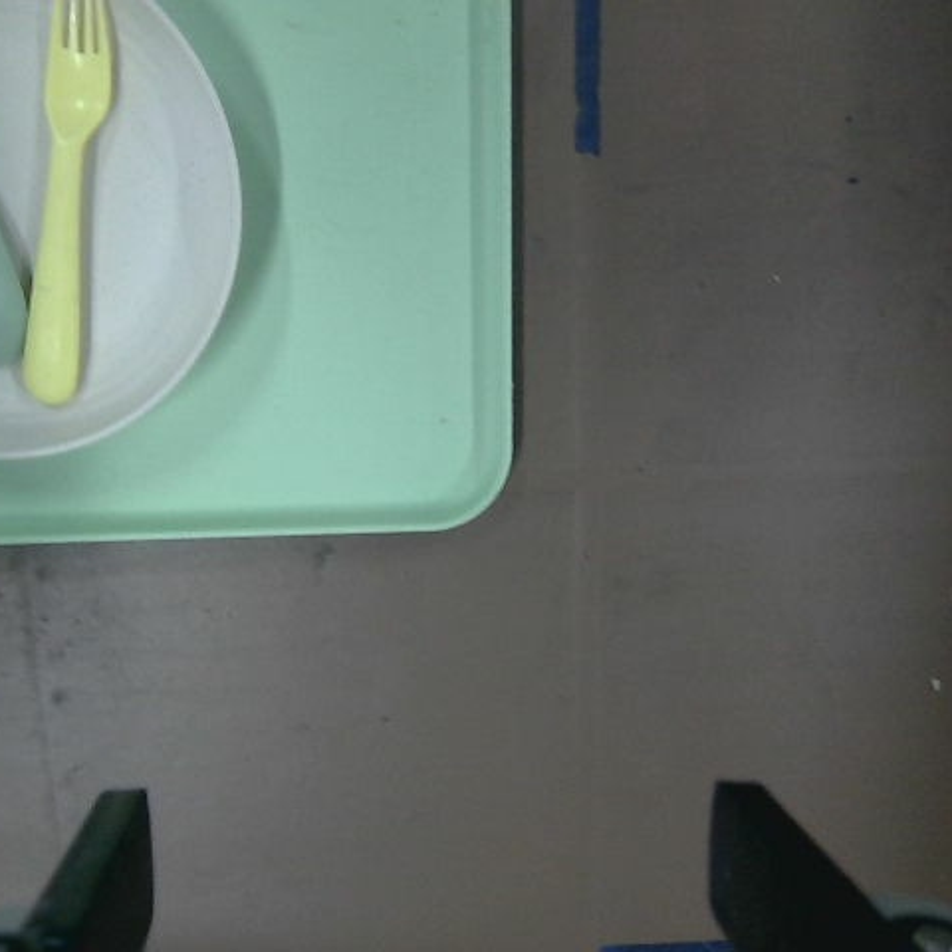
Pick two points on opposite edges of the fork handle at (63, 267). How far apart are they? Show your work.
Real span ≈ 10.3 cm
Edges: (47, 402), (79, 143)
Span in pixels = sqrt((79 - 47)^2 + (402 - 143)^2) = 261 px
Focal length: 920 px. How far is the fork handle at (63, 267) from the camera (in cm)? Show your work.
Distance from the camera = focal length * real span / span in pixels = 920 * 10.3 / 261 = 36.3 cm
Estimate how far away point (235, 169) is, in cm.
34.5
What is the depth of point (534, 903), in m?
0.44
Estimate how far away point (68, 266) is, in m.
0.36
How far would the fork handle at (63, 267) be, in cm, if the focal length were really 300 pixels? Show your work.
Distance from the camera = focal length * real span / span in pixels = 300 * 10.3 / 261 = 11.8 cm
